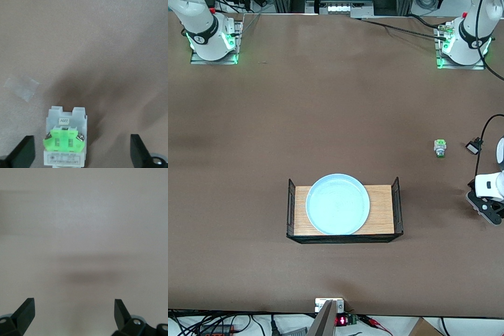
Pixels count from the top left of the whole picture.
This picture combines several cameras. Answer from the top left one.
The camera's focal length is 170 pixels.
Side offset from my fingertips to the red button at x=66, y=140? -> left 14 mm
